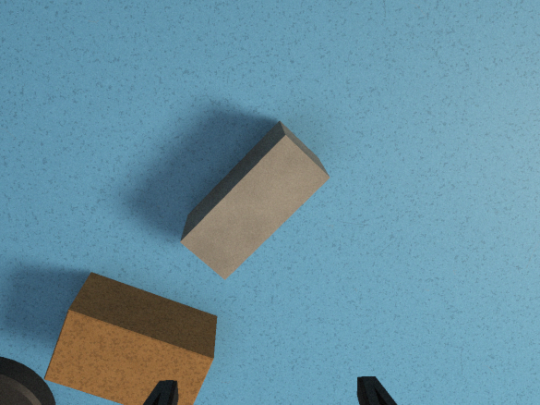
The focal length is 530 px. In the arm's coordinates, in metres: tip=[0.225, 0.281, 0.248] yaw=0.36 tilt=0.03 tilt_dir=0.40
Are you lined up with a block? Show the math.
Block: pixel (253, 201)
Spot straight below the gripper: (253, 203)
Gap right in the image: about -0.001 m
Gap up in the image: about 0.001 m
Image right, in the arm's axes = (cos(yaw), sin(yaw)) = (cos(0.36), sin(0.36)) = (0.936, 0.352)
Image up, in the arm's axes = (-sin(yaw), cos(yaw)) = (-0.352, 0.936)
Move = gap right * image right + gap up * image up = -0.001 * (0.936, 0.352) + 0.001 * (-0.352, 0.936) = (-0.001, 0.001) m
Goal = tip + move = (0.225, 0.281) + (-0.001, 0.001) = (0.224, 0.282) m
Distance to move = sqrt((-0.001)^2 + 0.001^2) = 0.001 m
Lined up (within 0.02 m)? 0.001 < 0.02, so yes
